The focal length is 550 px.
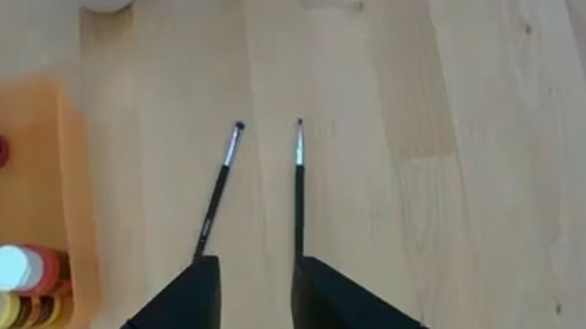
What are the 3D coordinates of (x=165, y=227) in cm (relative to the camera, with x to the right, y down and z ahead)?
(-9.8, 4.8, 40.3)

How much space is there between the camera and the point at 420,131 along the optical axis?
1.369 feet

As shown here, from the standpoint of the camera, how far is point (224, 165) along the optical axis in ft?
1.35

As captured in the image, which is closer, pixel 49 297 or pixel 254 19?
pixel 49 297

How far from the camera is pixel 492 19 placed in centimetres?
43.6

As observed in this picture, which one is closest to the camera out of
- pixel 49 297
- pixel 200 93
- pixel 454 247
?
pixel 49 297

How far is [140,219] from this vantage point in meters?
0.41

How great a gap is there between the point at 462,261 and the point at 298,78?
0.583ft

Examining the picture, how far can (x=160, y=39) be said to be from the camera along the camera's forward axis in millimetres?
439

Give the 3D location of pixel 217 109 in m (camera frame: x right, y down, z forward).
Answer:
(-0.060, -0.043, 0.424)

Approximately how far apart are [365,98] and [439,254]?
0.410 feet

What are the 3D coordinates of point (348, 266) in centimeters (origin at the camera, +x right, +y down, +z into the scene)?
(3.8, 7.2, 39.5)

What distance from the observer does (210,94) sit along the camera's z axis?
42.7 centimetres

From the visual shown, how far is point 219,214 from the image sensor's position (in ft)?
1.33

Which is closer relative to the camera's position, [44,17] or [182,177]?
[182,177]

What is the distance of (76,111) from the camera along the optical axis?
0.41 metres

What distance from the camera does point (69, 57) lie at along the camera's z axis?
17.24 inches

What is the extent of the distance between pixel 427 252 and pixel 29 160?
1.032ft

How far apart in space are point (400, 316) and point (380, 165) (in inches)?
13.18

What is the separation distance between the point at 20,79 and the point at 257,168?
18.4 cm

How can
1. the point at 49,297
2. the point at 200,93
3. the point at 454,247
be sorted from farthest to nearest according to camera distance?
the point at 200,93
the point at 454,247
the point at 49,297

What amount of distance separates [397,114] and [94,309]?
0.27m

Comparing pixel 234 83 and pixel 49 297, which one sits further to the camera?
pixel 234 83
